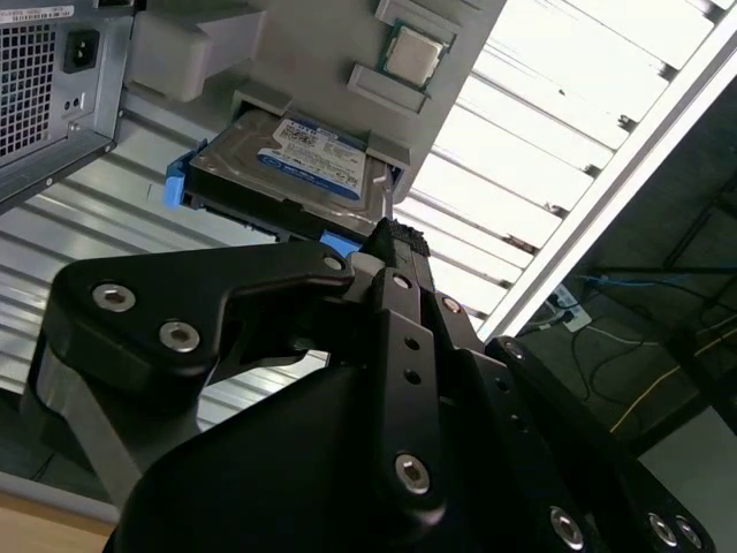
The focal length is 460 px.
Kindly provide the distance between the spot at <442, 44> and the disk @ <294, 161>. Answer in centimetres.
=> 13.3
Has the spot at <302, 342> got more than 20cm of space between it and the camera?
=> No.
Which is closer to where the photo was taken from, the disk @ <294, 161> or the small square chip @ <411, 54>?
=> disk
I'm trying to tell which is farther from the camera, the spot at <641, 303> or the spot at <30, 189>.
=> spot at <641, 303>
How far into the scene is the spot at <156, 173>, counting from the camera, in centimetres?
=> 37.5
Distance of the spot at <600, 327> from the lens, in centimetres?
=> 143.9
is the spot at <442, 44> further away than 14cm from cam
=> Yes.
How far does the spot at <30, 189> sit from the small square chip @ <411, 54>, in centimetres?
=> 25.2
